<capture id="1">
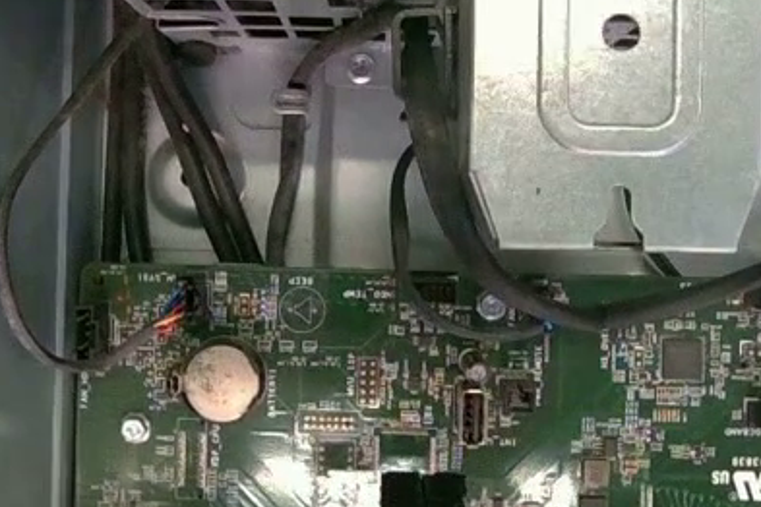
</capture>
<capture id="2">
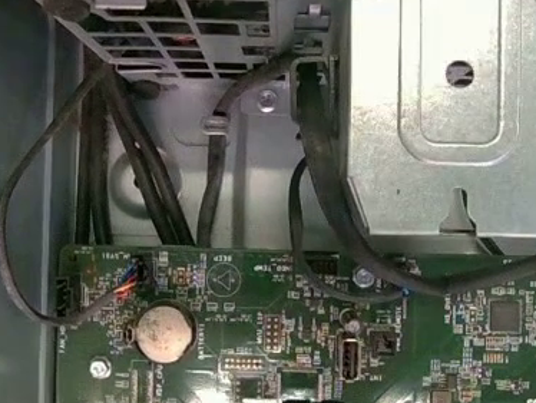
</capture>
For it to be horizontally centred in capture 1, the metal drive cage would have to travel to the left.
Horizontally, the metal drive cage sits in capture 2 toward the right.
